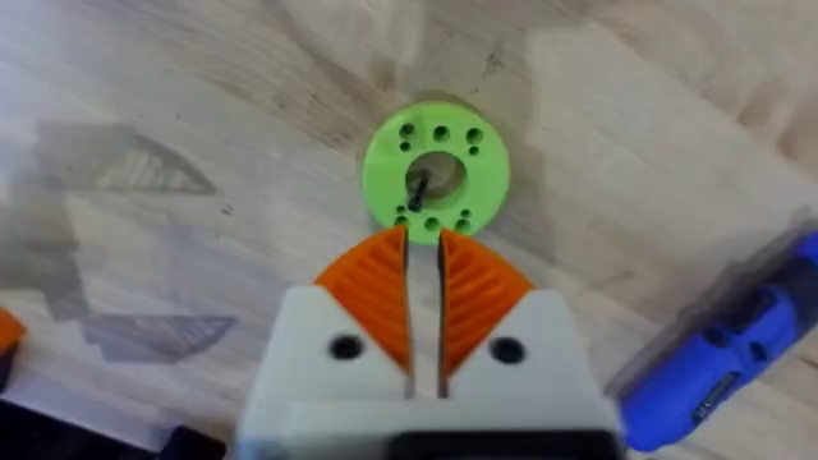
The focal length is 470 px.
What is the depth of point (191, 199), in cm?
29.9
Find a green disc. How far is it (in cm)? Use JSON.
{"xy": [436, 127], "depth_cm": 26.9}
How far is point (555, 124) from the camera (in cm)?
28.3
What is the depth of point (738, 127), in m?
0.29
